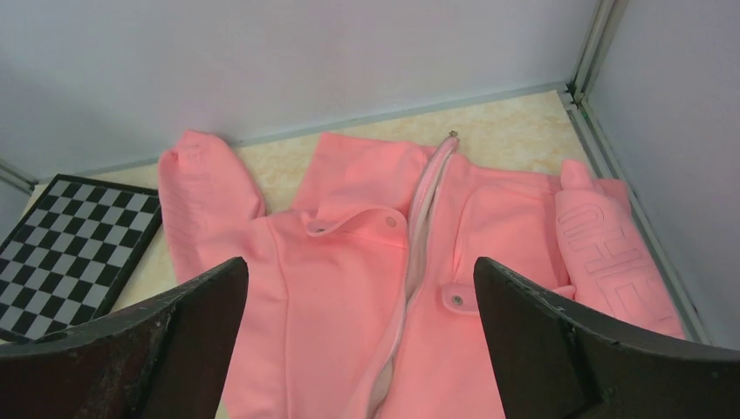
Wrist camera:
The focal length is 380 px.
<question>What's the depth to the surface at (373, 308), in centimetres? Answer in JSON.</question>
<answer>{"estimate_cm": 53.6}</answer>
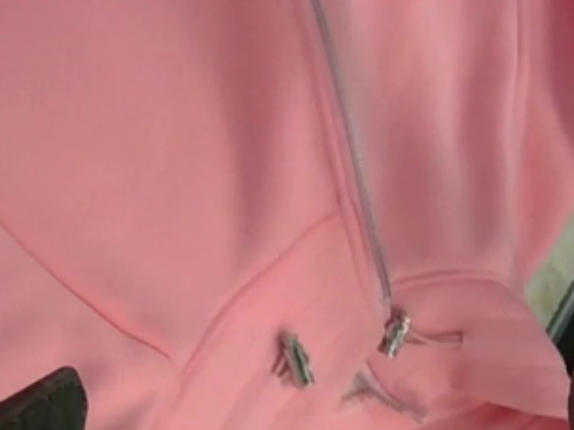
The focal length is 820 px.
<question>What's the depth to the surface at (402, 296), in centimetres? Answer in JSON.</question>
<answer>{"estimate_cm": 38.8}</answer>
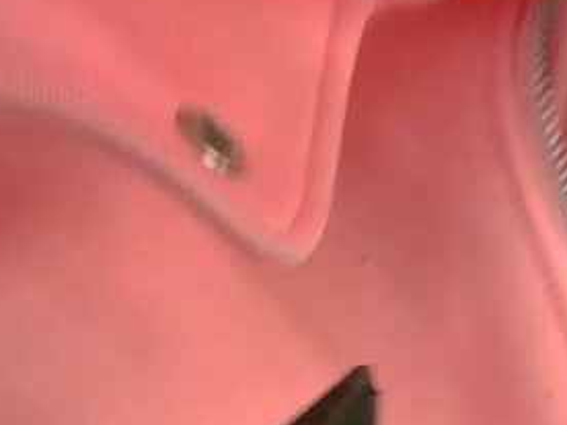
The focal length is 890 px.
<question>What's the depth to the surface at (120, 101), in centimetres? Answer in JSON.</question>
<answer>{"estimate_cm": 17.0}</answer>
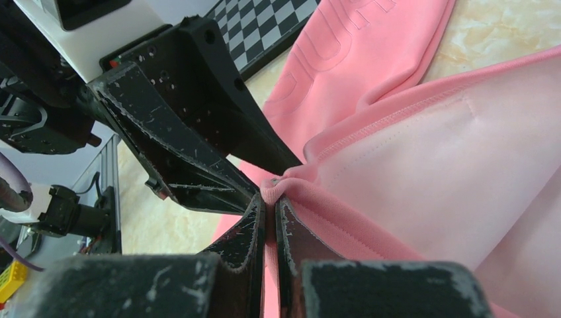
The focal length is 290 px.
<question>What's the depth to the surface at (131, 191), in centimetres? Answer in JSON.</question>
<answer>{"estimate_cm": 62.0}</answer>
